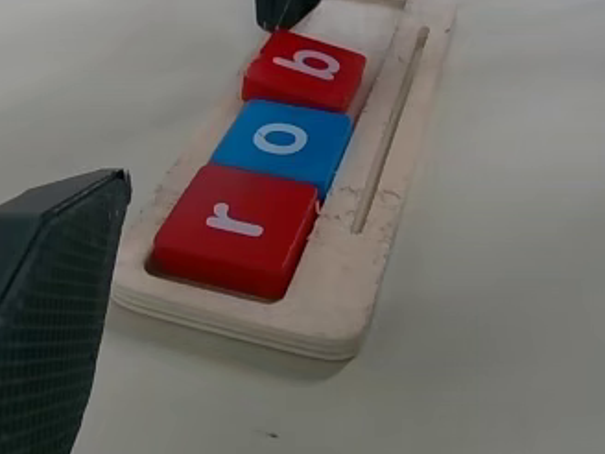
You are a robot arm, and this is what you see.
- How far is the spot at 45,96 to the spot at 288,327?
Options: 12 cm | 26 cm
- 12 cm
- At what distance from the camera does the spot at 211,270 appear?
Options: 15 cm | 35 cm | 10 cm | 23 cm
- 15 cm
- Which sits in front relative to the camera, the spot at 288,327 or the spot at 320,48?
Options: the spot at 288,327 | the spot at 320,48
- the spot at 288,327
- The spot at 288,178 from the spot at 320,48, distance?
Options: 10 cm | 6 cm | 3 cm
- 6 cm
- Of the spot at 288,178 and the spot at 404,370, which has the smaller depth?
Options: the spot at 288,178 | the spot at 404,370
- the spot at 404,370
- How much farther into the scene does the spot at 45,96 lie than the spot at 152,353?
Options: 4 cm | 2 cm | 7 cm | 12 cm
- 7 cm
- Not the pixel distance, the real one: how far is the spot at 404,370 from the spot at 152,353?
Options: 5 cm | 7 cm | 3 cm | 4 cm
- 5 cm
